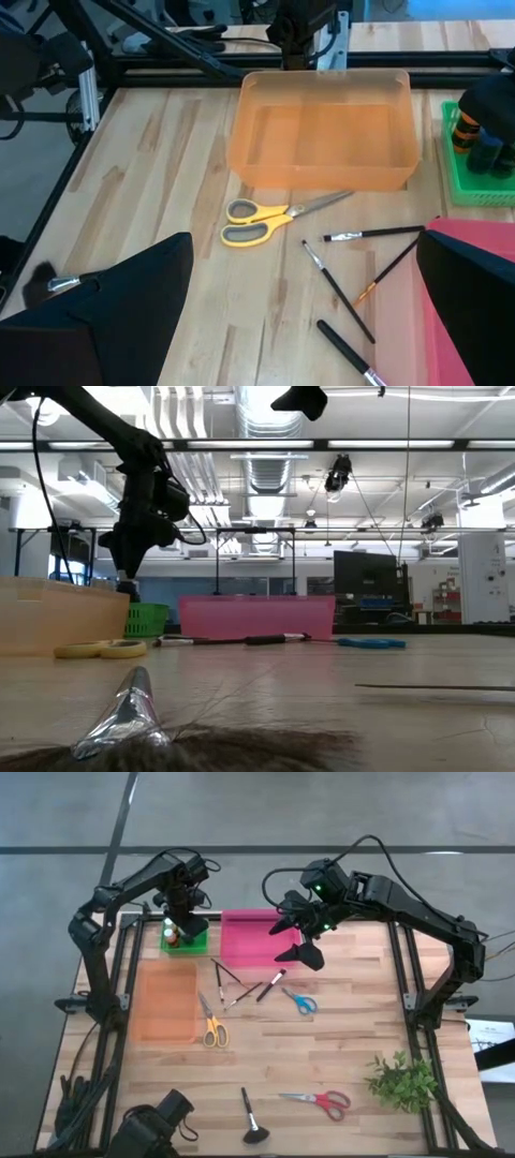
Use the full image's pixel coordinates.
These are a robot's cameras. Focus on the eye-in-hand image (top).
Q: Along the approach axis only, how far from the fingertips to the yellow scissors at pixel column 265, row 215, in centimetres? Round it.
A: Around 35 centimeters.
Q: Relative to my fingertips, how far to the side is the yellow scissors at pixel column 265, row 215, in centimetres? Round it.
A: Left: 3 centimeters.
